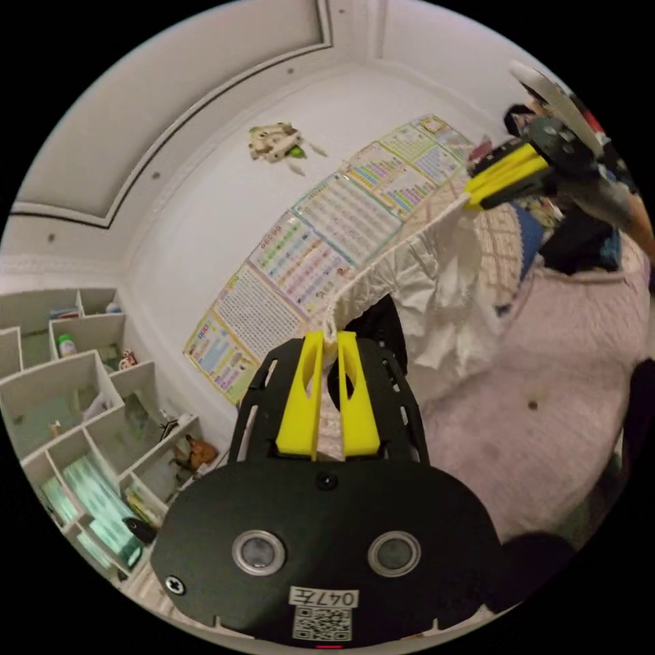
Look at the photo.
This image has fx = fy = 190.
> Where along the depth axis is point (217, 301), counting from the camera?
1.29 metres.
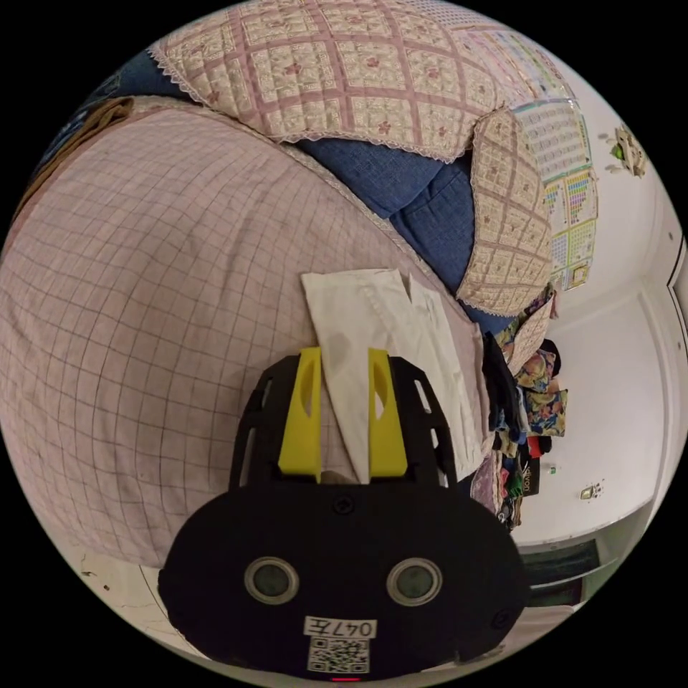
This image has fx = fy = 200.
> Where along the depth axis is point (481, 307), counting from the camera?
0.75 metres.
